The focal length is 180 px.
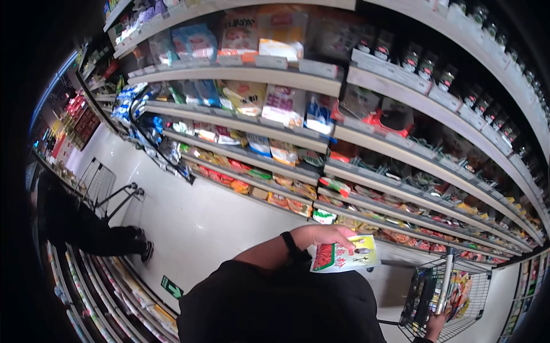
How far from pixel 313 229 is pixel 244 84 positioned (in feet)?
1.681

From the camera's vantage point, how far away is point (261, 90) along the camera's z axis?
1.869 ft

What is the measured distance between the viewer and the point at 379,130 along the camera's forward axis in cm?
47.1

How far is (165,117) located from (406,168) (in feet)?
5.058

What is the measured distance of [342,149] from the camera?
26.81 inches

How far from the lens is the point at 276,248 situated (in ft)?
1.333

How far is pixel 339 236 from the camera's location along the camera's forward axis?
0.385 metres

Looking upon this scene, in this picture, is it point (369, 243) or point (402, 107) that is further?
point (402, 107)

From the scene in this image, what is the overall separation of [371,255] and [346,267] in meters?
0.064

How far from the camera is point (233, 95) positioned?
55.0 centimetres

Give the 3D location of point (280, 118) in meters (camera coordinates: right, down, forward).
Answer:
(-0.050, -0.211, 0.602)

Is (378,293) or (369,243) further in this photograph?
(378,293)

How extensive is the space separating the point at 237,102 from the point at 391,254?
1684 millimetres

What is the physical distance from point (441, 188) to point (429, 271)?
60.6 centimetres

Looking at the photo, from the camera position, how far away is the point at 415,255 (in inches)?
52.63

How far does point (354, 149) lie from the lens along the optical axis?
668 mm

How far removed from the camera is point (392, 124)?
0.528 metres

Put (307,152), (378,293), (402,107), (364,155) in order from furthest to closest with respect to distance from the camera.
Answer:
(378,293)
(307,152)
(364,155)
(402,107)

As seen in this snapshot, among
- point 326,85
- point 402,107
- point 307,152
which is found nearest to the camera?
point 326,85

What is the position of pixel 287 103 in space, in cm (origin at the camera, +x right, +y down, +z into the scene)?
(-2.5, -25.5, 56.5)

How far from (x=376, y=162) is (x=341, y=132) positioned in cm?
25.4

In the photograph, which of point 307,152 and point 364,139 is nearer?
point 364,139

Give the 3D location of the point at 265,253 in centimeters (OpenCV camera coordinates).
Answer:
(-7.1, 18.4, 39.3)
